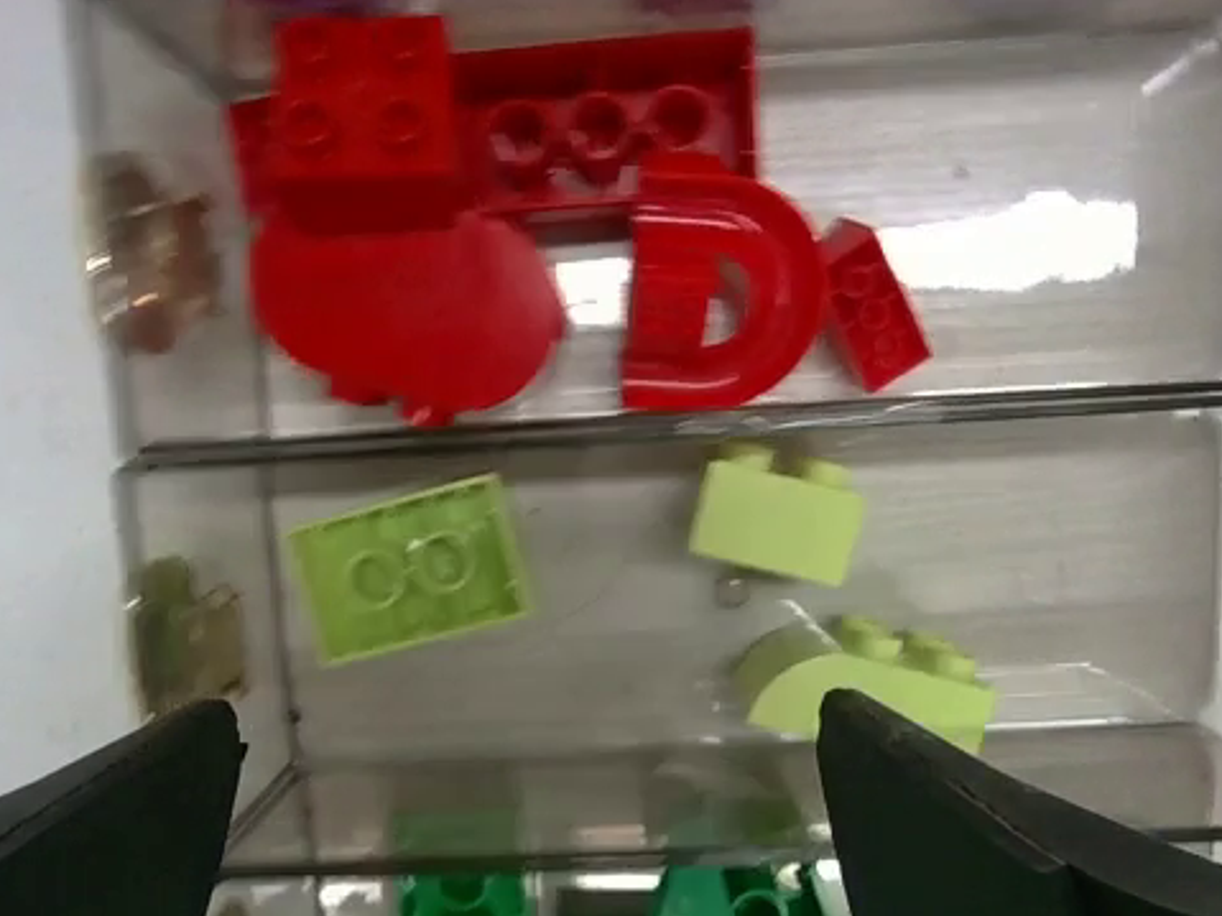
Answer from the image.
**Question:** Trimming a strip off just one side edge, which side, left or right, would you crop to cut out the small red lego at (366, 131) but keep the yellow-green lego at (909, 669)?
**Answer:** left

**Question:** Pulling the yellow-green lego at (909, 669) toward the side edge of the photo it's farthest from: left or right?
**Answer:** left

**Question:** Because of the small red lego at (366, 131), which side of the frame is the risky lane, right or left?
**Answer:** left

